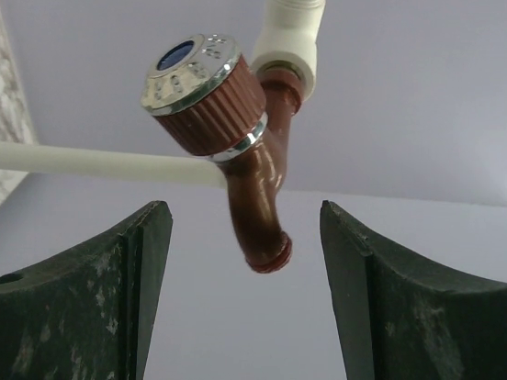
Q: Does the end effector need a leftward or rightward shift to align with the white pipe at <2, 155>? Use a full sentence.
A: To center on the white pipe at <2, 155>, the arm must translate left.
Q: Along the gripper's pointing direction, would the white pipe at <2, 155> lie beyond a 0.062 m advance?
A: yes
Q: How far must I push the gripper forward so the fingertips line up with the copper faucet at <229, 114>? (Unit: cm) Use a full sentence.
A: The forward distance from the fingertips along the tool axis to the copper faucet at <229, 114> is 0.5 cm.
